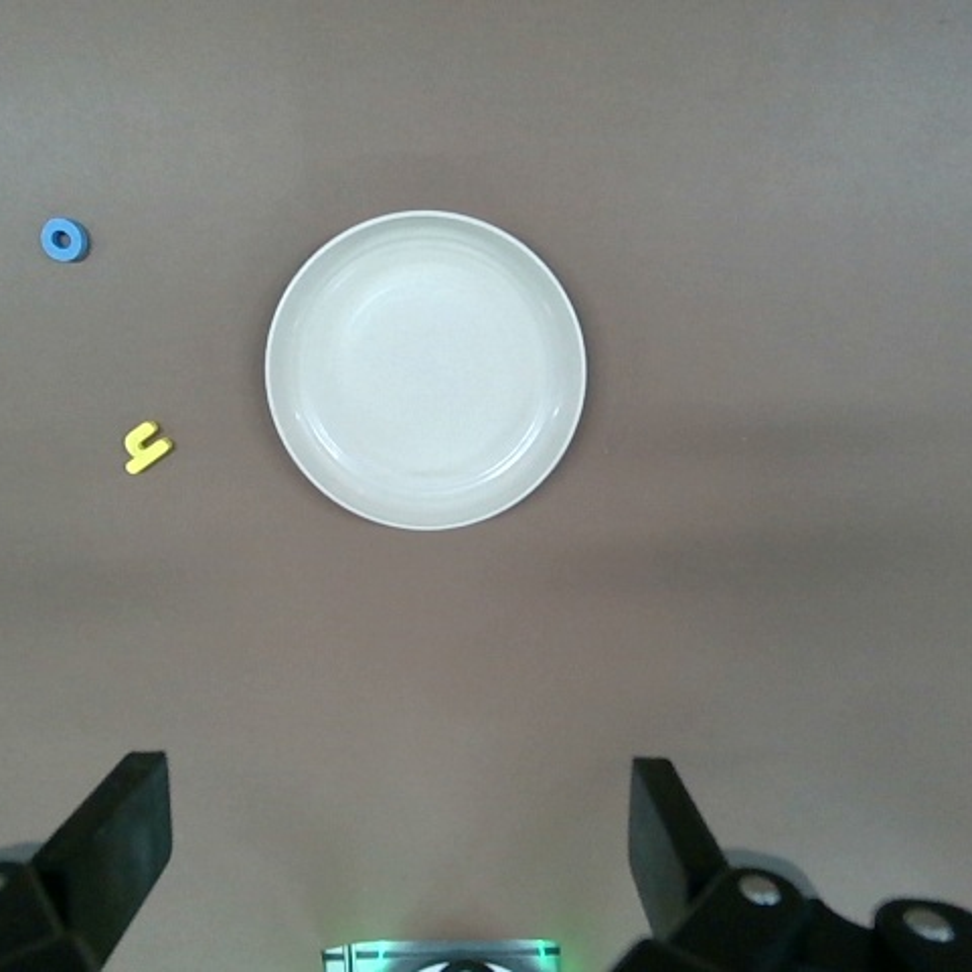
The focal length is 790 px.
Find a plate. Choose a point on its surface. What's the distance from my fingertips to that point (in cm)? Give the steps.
Where the fingertips would meet: at (407, 774), depth ~ 16.4 cm
Plate: at (424, 355), depth ~ 50.1 cm
Ahead = object depth - fingertip depth = 50.1 - 16.4 = 33.7 cm
Right of the fingertips ~ -1.1 cm
Down from the fingertips ~ -14.5 cm
Distance = sqrt(ahead**2 + right**2 + down**2) = sqrt(33.7**2 + (-1.1)**2 + (-14.5)**2) = 36.7 cm
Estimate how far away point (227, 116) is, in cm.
46.3
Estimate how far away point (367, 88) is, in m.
0.459
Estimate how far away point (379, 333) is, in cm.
49.6
